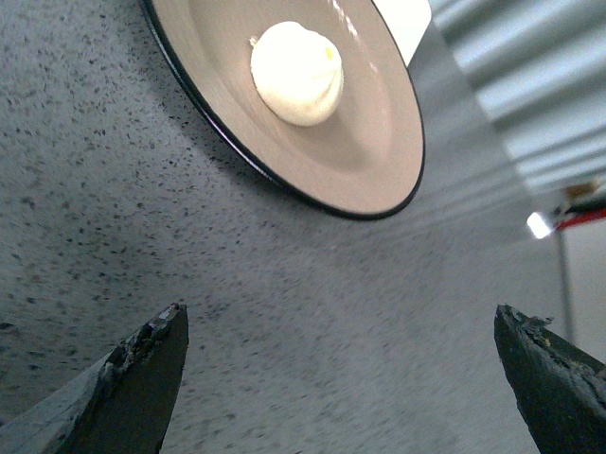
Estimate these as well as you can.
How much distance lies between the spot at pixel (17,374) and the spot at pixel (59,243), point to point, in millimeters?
47 mm

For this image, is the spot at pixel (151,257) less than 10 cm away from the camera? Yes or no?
no

